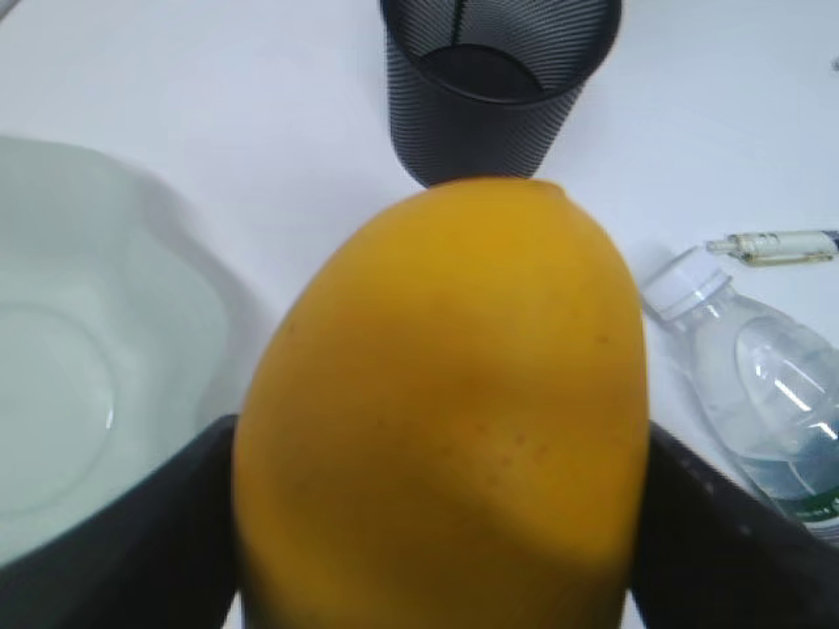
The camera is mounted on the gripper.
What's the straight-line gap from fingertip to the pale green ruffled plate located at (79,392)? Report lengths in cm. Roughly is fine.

22

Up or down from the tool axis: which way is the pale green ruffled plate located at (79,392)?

down

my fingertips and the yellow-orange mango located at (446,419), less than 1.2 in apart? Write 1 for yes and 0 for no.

0

